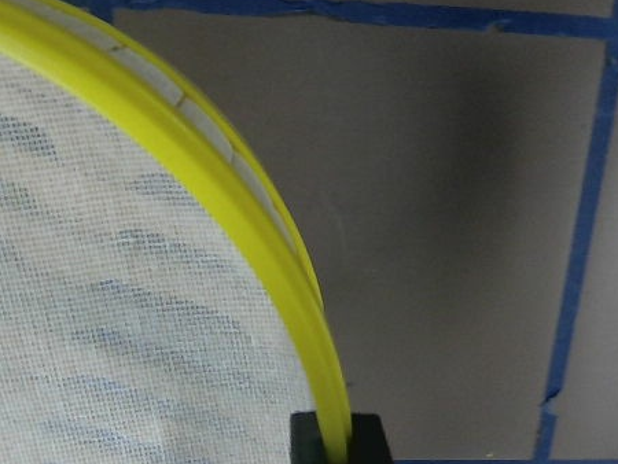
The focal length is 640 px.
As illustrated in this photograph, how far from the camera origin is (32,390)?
168 mm

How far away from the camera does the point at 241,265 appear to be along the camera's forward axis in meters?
0.15

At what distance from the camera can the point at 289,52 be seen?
287 millimetres

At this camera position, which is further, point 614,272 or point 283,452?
point 614,272

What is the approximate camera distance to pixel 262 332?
15.4 cm

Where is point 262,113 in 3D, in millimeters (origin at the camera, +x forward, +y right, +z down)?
(293, -21, -55)

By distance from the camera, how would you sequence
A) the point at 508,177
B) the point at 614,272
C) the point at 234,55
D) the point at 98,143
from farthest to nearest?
the point at 614,272 → the point at 508,177 → the point at 234,55 → the point at 98,143

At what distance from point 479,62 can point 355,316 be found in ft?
0.45

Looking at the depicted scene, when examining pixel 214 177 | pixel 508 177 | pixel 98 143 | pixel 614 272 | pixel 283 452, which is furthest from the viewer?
pixel 614 272

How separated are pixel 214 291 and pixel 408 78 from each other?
0.18 m

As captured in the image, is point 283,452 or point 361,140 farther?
point 361,140

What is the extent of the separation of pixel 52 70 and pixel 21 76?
0.04 metres

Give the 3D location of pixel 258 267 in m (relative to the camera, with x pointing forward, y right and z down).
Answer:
(0.122, -0.010, 0.007)

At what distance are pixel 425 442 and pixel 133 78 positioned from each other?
29.5 cm

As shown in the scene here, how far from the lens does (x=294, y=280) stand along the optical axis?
0.12 meters

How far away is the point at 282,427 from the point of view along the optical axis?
0.536ft

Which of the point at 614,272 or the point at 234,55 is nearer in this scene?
the point at 234,55

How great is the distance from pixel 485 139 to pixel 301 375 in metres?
0.19

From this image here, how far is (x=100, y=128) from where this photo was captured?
0.463 ft

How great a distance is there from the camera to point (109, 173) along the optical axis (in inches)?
5.75

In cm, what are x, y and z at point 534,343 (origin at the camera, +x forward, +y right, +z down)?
(34.3, 11.9, 5.9)

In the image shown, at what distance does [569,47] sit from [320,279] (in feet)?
0.53

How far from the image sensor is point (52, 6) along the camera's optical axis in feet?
0.41
